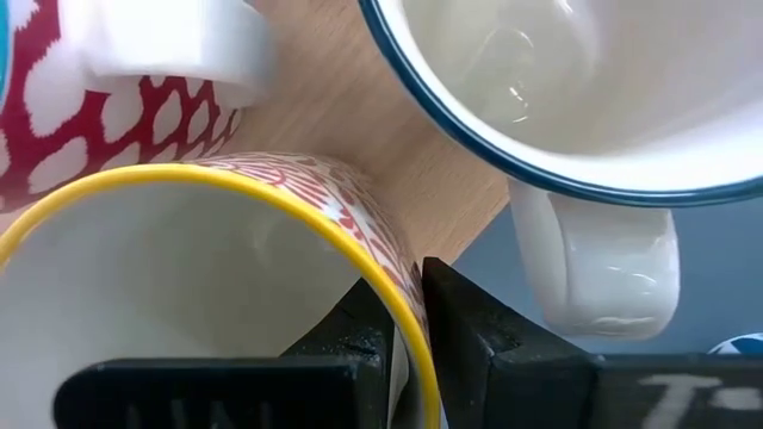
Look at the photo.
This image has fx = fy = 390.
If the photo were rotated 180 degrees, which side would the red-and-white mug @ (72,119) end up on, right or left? right
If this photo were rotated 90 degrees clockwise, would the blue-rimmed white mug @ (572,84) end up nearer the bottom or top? bottom
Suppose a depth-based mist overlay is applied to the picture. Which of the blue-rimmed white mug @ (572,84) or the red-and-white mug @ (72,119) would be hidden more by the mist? the blue-rimmed white mug
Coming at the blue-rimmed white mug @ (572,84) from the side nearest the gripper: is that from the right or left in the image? left
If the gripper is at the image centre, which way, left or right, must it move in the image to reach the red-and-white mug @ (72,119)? left
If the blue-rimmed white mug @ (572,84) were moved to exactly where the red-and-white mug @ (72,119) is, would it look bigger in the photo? yes
